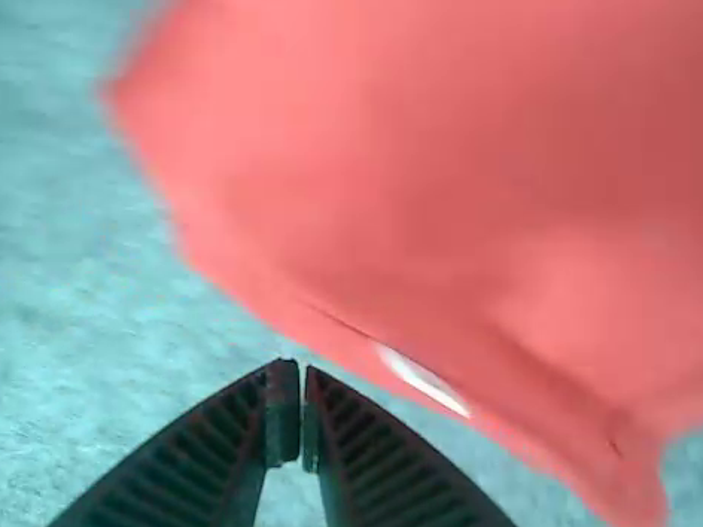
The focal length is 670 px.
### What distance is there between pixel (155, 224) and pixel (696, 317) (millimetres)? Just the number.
151

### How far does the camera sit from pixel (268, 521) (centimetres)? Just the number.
23.7

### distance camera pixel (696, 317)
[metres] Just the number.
0.188

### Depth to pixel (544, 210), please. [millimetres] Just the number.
172

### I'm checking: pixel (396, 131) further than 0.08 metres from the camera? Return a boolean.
True

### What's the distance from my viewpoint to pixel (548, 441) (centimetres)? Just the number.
21.5

